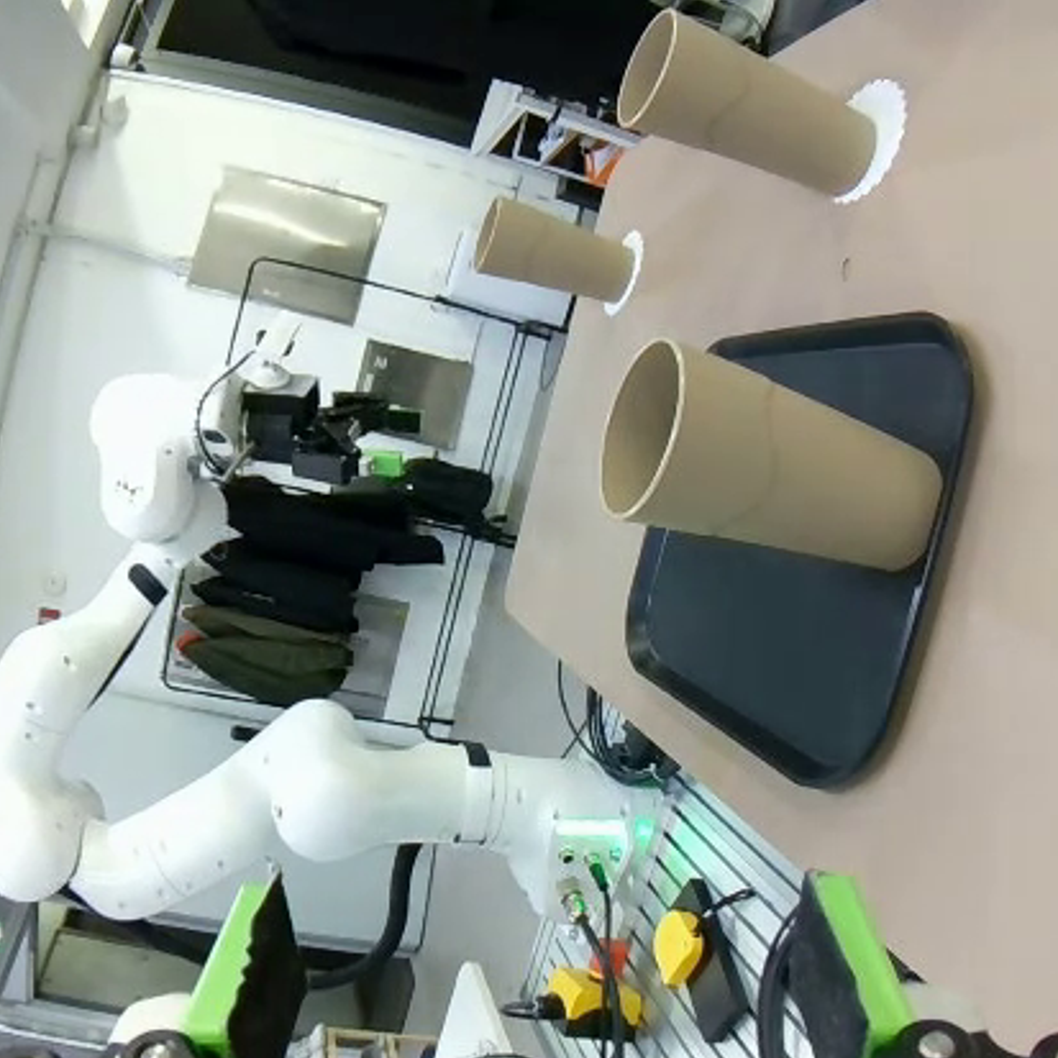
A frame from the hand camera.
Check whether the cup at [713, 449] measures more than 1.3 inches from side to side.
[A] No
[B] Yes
B

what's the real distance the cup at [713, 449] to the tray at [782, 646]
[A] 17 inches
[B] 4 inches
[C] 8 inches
C

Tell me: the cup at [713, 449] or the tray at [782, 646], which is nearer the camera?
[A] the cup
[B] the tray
A

